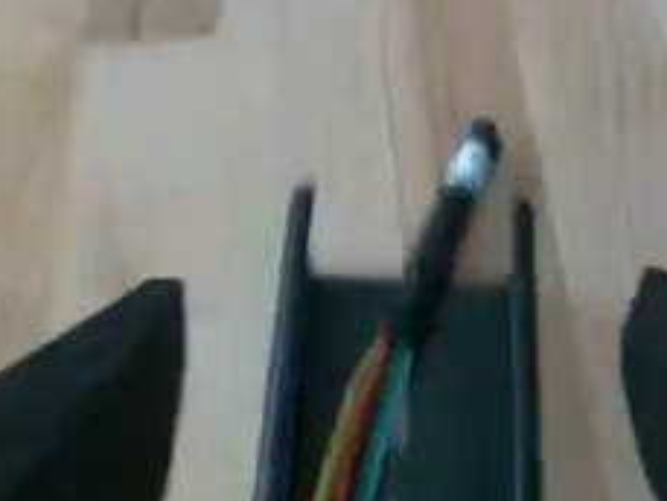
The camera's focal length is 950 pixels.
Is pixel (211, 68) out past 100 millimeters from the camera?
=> Yes
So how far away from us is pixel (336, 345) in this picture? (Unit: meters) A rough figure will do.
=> 0.24 meters or so.
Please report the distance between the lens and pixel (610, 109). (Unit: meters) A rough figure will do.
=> 0.26 meters or so.
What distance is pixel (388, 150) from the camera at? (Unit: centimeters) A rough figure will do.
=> Roughly 26 centimeters from the viewpoint.
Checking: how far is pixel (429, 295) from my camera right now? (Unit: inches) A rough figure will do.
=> Estimated at 9 inches.
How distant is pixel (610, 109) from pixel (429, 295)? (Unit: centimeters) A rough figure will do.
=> Roughly 8 centimeters.
